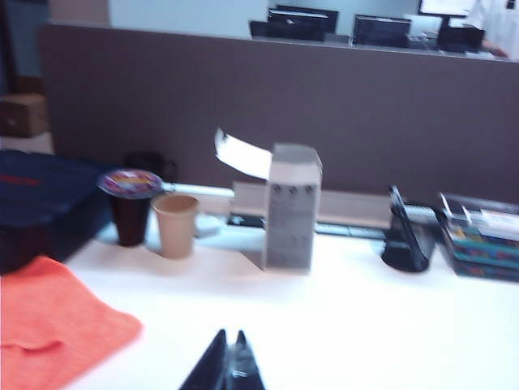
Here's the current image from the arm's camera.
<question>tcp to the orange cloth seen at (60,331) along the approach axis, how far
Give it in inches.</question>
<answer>9.7</answer>
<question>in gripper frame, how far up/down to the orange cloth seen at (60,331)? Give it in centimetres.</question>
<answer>28.1 down</answer>
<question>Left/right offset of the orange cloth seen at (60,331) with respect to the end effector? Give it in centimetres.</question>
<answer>24.2 left</answer>
